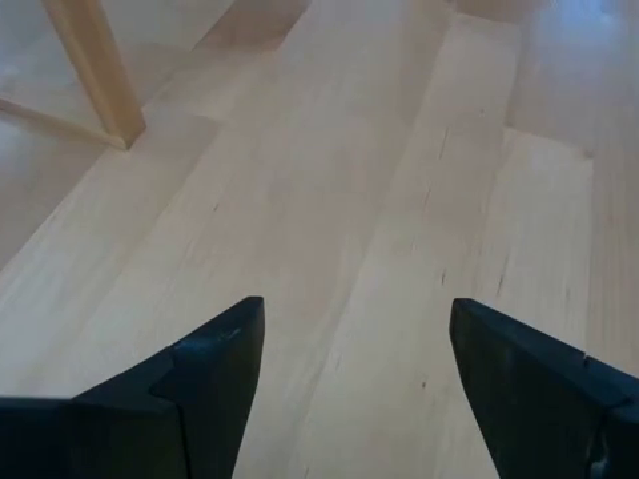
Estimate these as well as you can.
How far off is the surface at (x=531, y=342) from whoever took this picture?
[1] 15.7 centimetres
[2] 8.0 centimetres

[2]

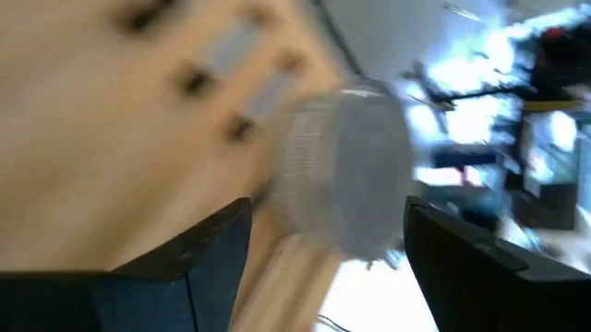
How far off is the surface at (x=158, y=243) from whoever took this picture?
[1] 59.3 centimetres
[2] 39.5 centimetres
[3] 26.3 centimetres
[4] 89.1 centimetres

[3]

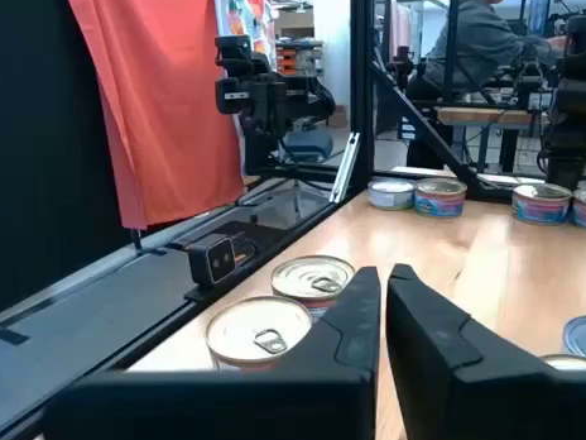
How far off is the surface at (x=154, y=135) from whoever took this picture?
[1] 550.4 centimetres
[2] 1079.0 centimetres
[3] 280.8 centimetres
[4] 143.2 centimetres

[3]

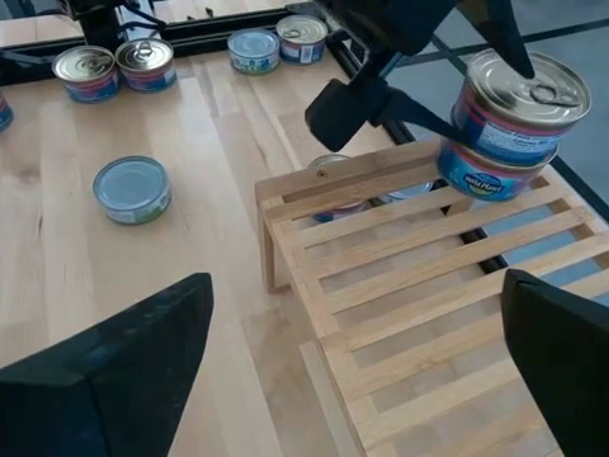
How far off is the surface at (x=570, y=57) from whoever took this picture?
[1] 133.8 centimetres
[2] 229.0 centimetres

[2]

